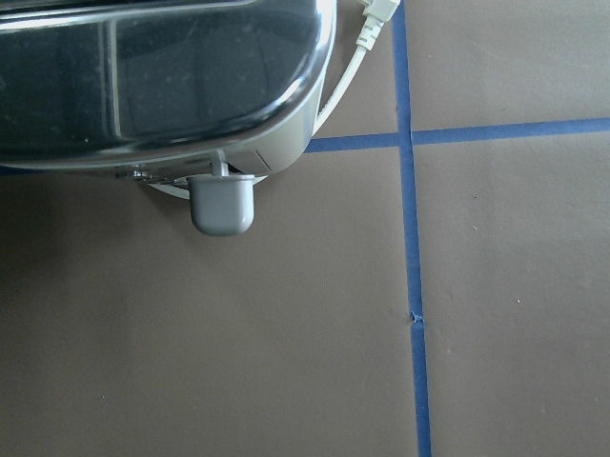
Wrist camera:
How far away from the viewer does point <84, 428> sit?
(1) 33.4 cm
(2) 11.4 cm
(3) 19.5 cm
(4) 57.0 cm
(1) 33.4 cm
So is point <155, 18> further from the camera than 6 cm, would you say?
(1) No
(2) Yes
(2) Yes
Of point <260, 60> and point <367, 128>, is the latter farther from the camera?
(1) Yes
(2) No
(1) Yes
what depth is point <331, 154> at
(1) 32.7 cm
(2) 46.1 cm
(1) 32.7 cm
